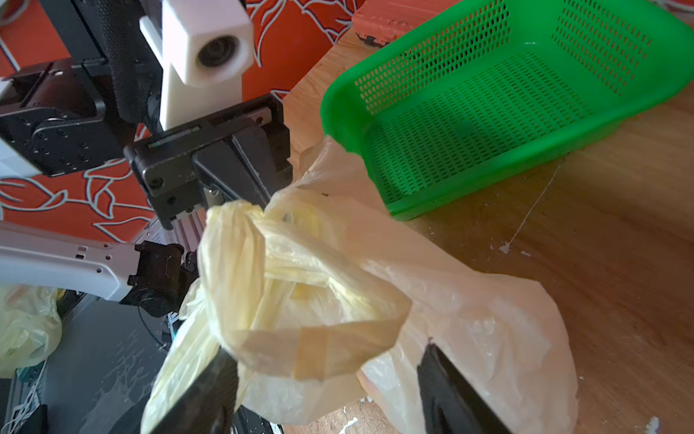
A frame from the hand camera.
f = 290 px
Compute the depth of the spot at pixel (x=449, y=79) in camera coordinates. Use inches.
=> 19.4 inches
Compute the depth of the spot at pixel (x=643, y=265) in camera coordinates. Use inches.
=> 12.3 inches
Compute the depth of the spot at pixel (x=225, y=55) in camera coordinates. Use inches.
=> 4.7 inches
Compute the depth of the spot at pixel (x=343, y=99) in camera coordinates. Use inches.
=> 18.8 inches
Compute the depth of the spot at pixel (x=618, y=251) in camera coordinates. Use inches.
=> 12.8 inches
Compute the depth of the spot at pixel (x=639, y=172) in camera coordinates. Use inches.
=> 13.5 inches
